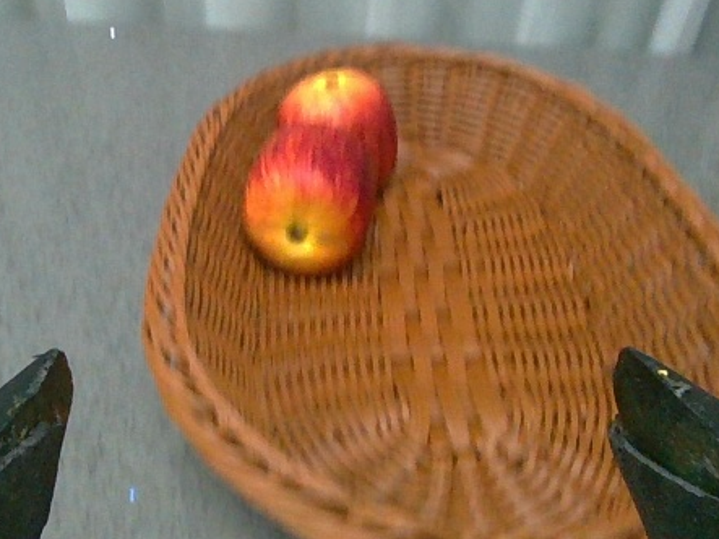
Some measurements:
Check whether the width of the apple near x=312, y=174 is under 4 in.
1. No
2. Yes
2
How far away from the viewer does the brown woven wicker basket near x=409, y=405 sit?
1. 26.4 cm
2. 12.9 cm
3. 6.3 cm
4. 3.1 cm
1
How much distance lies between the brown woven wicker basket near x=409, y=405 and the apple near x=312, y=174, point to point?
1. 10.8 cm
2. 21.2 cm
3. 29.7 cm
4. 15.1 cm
1
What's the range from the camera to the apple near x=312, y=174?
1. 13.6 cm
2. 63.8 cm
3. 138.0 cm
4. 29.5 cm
4
